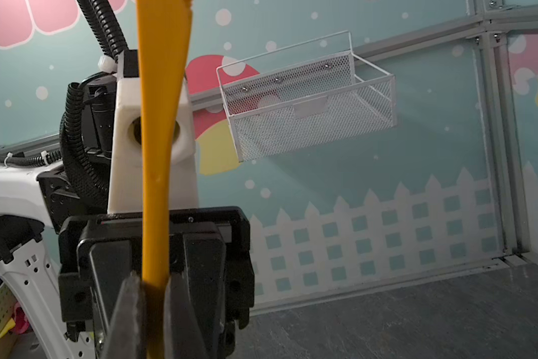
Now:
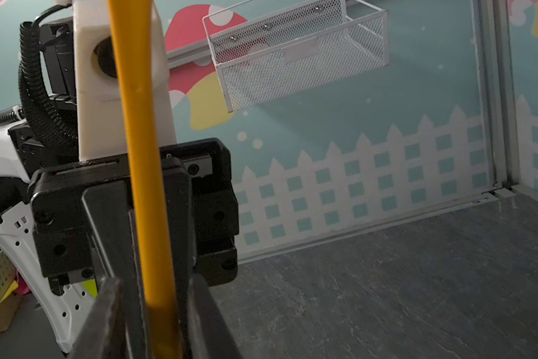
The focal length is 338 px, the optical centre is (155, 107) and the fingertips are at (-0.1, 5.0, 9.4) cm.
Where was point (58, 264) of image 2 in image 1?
[77, 311]
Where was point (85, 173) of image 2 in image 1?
[112, 227]
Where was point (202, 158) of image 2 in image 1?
[222, 225]
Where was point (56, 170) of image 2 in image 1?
[86, 220]
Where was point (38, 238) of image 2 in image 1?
[63, 284]
